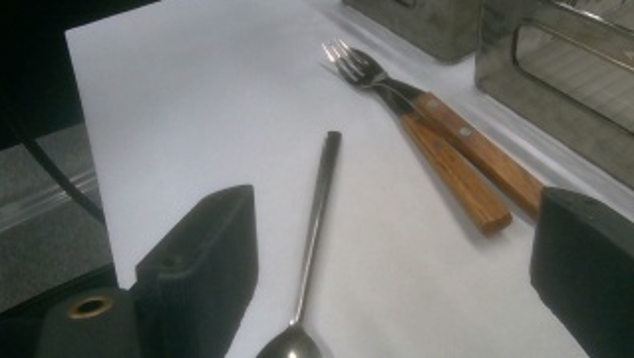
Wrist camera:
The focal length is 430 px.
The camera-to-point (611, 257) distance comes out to 7.1 cm.
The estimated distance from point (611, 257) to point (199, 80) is 32.2 cm.
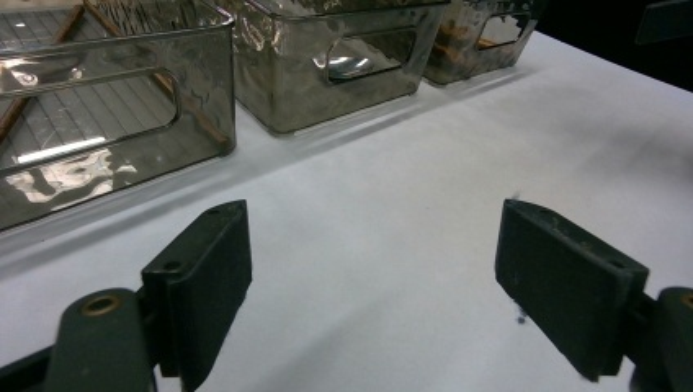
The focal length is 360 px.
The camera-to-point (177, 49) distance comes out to 15.5 cm.
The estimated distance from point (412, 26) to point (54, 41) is 26.4 cm.
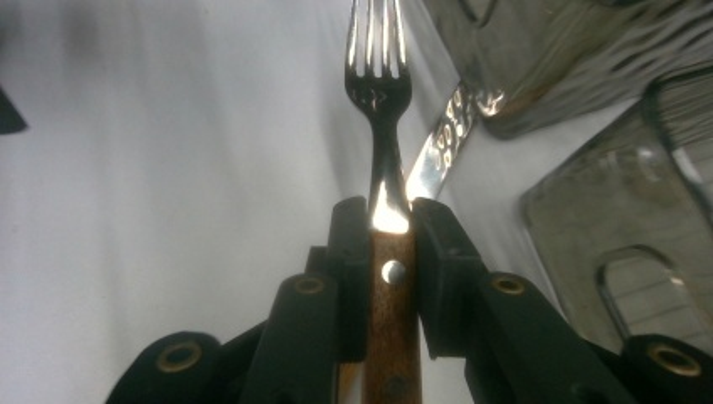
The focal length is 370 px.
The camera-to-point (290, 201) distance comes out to 15.5 cm.
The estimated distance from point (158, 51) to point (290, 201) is 10.3 cm.
